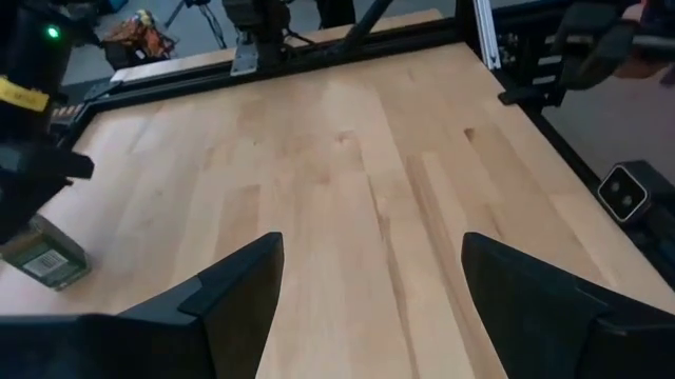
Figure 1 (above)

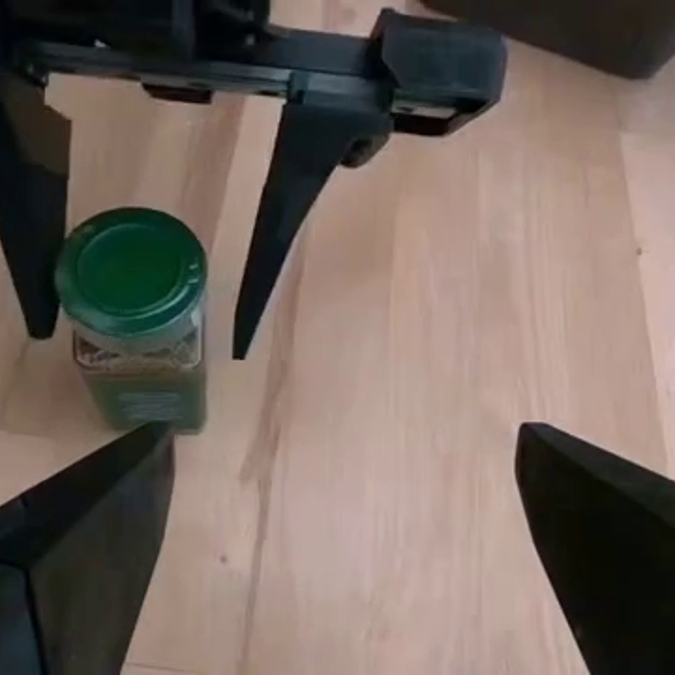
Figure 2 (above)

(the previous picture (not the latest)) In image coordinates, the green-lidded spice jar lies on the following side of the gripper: left.
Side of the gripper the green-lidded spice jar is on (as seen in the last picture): left
